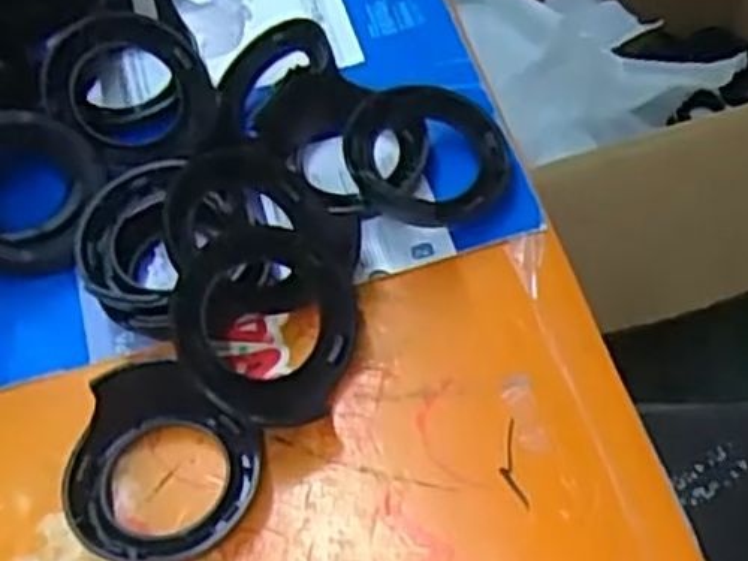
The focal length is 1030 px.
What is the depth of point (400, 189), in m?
0.384
